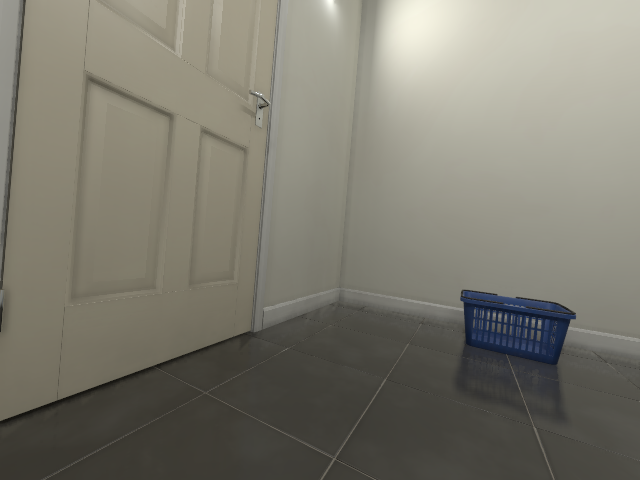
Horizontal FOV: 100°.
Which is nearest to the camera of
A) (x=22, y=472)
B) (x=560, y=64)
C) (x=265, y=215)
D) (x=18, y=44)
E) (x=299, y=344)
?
(x=22, y=472)

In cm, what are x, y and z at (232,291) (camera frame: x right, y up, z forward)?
(-36.8, -21.7, 114.0)

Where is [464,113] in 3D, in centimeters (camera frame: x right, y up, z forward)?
(92.1, 80.6, 172.7)

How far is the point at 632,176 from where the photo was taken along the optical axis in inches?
53.37

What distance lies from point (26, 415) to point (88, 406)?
0.112 metres

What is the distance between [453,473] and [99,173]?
1.082m

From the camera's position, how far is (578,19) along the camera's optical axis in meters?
1.478

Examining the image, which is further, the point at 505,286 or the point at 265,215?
the point at 505,286

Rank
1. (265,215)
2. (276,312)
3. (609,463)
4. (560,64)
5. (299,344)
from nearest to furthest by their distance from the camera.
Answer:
(609,463) < (299,344) < (265,215) < (276,312) < (560,64)

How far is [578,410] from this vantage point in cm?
82.5

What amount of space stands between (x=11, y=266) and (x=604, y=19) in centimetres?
262.1

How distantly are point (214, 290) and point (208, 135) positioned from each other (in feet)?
1.918

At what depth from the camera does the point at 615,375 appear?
1107 millimetres

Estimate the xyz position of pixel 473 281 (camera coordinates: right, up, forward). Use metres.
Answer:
(0.945, -0.255, 1.668)

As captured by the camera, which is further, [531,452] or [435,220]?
[435,220]

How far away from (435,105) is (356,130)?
563 millimetres

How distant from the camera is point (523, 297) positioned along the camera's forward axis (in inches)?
60.88

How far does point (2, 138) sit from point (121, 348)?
573 millimetres

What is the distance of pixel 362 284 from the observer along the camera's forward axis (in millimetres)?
2007

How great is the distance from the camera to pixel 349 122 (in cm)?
204.6

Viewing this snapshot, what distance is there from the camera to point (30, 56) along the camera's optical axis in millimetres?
583

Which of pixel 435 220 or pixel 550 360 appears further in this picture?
pixel 435 220

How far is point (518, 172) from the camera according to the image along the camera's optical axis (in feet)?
5.184
